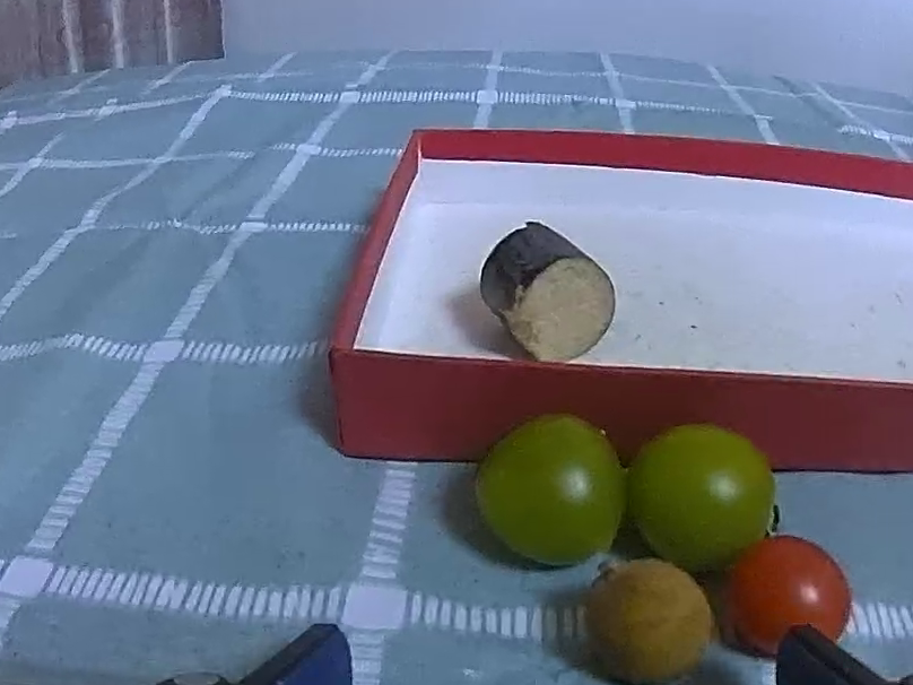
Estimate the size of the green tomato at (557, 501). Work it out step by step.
Actual size ≈ 3.3 cm
Edge pixels: (519, 425), (586, 559)
Apparent size = √((586 - 519)² + (559 - 425)²) = 150 px
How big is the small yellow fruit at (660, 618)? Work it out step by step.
Actual size ≈ 2.4 cm
Edge pixels: (589, 634), (710, 607)
Apparent size = √((710 - 589)² + (634 - 607)²) = 124 px
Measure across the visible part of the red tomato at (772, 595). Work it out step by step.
Actual size ≈ 2.6 cm
Edge pixels: (728, 607), (844, 576)
Apparent size = √((844 - 728)² + (607 - 576)²) = 120 px
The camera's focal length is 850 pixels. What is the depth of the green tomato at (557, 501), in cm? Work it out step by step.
Depth = focal length × actual size / apparent size = 850 × 3.3 / 150 = 18.7 cm
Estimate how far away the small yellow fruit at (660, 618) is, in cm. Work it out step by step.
Depth = focal length × actual size / apparent size = 850 × 2.4 / 124 = 16.5 cm
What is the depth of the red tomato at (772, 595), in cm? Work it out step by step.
Depth = focal length × actual size / apparent size = 850 × 2.6 / 120 = 18.4 cm
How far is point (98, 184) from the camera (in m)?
0.375
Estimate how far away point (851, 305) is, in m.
0.309
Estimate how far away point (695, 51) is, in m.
1.077
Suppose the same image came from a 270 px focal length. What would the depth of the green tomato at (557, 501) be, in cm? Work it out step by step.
Depth = focal length × actual size / apparent size = 270 × 3.3 / 150 = 5.9 cm
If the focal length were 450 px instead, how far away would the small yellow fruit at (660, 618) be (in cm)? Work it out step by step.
Depth = focal length × actual size / apparent size = 450 × 2.4 / 124 = 8.7 cm
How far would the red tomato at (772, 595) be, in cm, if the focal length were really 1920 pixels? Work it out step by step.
Depth = focal length × actual size / apparent size = 1920 × 2.6 / 120 = 41.6 cm
